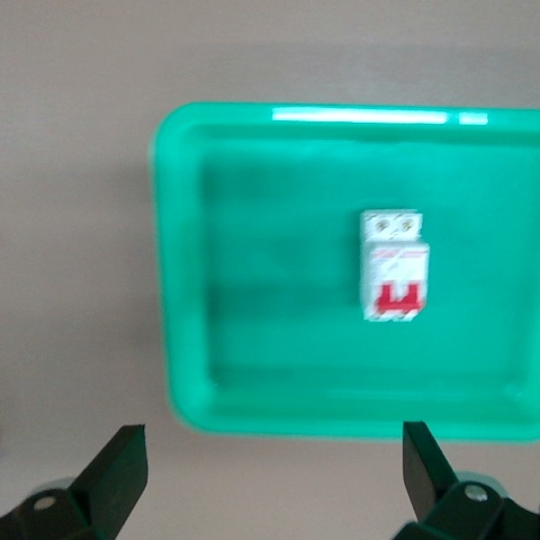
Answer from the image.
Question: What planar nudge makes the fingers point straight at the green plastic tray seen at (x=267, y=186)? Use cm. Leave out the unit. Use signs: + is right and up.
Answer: (-1.5, +10.5)

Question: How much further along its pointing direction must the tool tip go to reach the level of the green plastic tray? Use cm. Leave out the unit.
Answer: 18.7

